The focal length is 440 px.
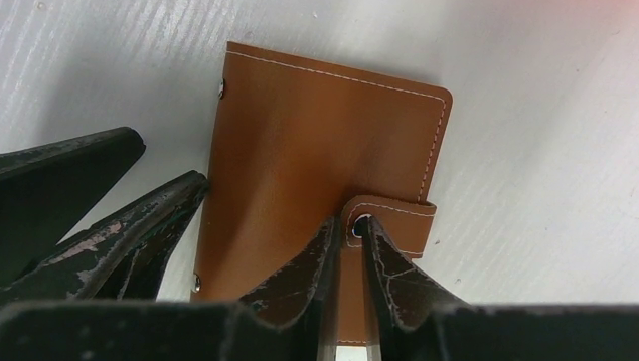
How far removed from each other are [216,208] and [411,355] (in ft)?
0.409

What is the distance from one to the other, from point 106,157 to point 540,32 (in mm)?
156

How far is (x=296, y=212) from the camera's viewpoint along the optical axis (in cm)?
16.1

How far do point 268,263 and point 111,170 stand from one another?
0.208ft

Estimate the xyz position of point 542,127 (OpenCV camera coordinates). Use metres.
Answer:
(0.088, -0.021, 0.163)

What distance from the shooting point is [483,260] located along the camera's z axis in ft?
0.588

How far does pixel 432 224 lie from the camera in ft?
0.548

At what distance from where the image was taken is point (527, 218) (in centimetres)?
17.4

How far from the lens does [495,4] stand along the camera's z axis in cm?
15.0

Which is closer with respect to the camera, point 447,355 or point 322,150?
point 447,355

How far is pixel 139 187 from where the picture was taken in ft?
0.544

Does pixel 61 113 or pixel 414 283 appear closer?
pixel 414 283

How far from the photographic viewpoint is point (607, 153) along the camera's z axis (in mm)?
167

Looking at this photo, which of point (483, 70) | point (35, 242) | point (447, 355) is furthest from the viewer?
point (483, 70)

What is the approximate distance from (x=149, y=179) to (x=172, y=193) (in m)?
0.035

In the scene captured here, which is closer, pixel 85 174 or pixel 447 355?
pixel 447 355

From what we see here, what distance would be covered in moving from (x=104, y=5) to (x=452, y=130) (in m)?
0.128

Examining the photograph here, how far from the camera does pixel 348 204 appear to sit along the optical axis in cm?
15.9

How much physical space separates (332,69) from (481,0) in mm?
59

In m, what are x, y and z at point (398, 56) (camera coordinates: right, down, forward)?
(0.029, -0.045, 0.154)

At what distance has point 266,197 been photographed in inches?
6.28

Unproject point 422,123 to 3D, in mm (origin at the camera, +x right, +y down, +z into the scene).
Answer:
(37, -21, 153)

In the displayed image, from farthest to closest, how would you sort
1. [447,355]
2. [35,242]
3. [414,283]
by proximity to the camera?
[35,242] → [414,283] → [447,355]
